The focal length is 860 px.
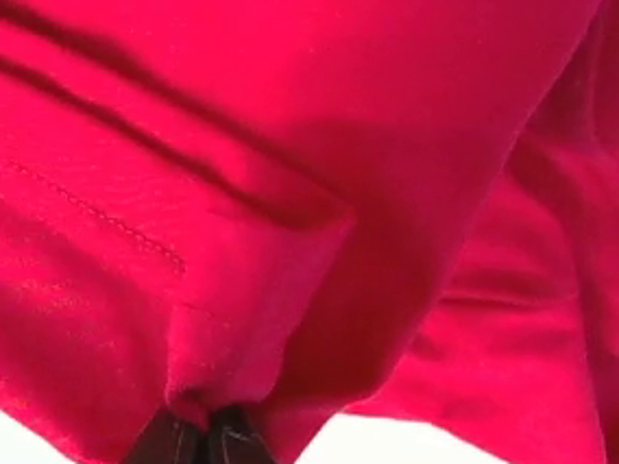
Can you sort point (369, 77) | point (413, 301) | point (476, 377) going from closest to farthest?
point (369, 77) < point (413, 301) < point (476, 377)

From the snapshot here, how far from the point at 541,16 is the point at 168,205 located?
2.51 inches

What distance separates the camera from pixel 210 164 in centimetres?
14.1

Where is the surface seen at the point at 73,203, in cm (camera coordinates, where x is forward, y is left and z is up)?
(14.8, 4.2, 0.5)

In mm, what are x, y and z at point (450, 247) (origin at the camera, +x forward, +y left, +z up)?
(146, -23, -3)

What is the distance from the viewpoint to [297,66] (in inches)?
5.19

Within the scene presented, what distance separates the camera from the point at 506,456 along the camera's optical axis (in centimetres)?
19.3

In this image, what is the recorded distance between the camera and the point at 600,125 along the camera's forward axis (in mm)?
140

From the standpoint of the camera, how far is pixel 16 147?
0.146 m

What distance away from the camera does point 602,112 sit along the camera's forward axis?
13.8cm

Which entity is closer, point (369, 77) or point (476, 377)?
point (369, 77)

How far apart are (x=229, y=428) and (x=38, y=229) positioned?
0.057 metres

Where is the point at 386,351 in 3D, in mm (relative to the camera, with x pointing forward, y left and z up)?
(153, -13, -21)

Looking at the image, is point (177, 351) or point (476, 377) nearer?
point (177, 351)

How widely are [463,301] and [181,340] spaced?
0.059 meters

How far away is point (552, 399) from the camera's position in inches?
6.87

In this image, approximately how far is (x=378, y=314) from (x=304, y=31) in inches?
1.98

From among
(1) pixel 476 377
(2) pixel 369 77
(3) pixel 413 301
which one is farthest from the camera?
(1) pixel 476 377

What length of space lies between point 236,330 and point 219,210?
0.068ft

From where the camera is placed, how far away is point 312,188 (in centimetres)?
14.1

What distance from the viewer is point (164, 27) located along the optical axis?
5.30 inches

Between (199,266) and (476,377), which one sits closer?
(199,266)
